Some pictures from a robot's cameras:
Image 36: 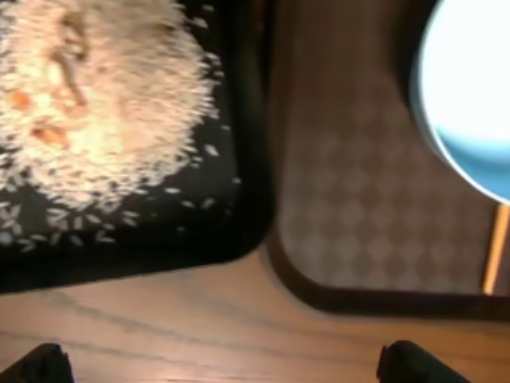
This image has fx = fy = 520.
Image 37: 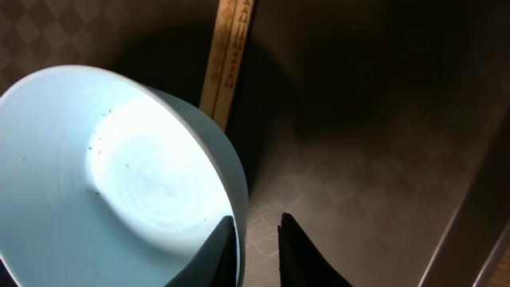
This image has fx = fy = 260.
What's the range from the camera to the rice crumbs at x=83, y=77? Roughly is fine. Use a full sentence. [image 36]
The rice crumbs at x=83, y=77 have a depth from the camera of 242 millimetres.

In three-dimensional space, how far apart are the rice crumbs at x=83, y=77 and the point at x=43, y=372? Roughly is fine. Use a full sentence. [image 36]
The 3D distance between the rice crumbs at x=83, y=77 and the point at x=43, y=372 comes to 188 millimetres.

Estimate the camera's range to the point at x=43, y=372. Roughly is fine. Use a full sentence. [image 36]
The estimated depth of the point at x=43, y=372 from the camera is 81 millimetres.

